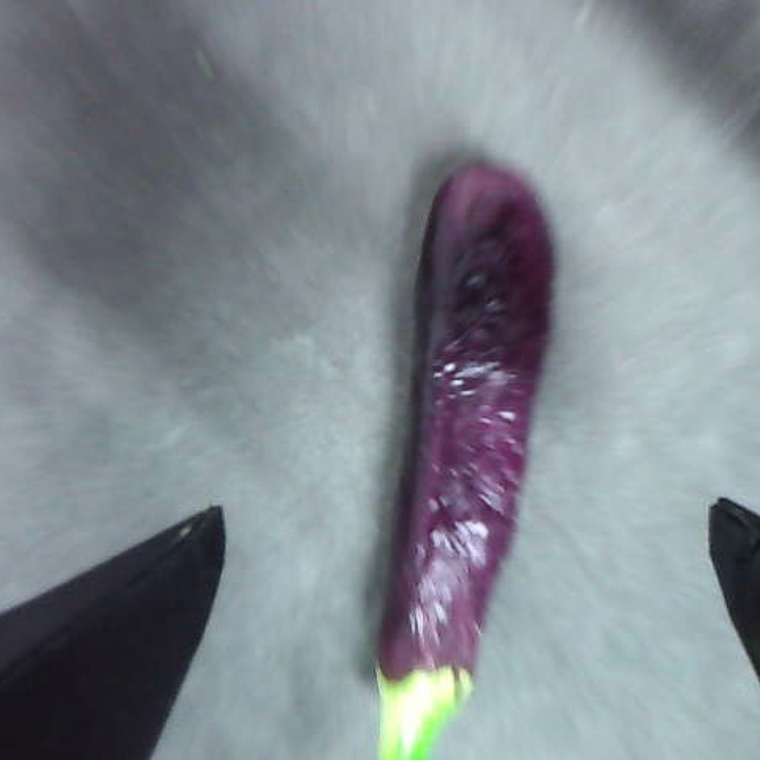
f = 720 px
Operator: What vertical offset, in the gripper frame, lies between the eggplant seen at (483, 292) and the gripper's approach axis?
Robot: up: 2.4cm
Operator: sideways move needed to align with the eggplant?
Robot: right: 0.4cm
Operator: Would the hand remain short of the eggplant following a 14cm forward move along its axis? True or false?
Robot: false
